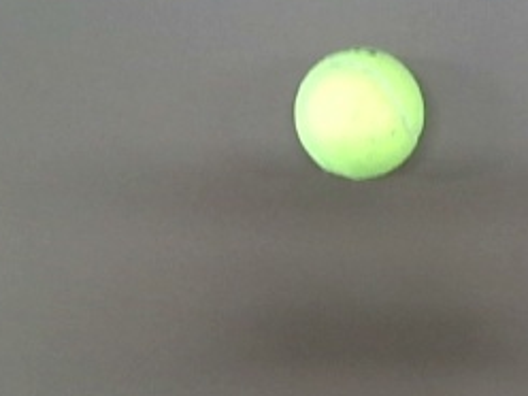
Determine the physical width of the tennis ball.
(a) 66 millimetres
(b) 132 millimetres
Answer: (a)
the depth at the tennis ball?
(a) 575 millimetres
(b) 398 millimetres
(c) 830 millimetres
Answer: (b)
